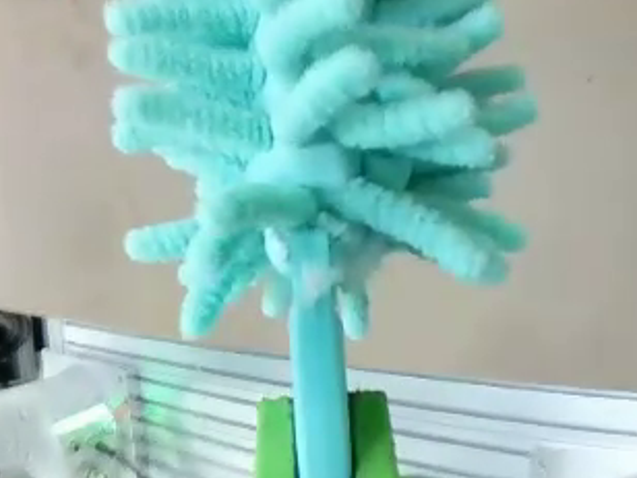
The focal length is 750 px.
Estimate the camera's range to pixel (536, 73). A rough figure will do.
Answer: The depth is 0.43 metres.
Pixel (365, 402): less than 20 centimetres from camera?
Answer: yes
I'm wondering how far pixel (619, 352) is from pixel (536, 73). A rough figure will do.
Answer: It's about 0.18 metres.
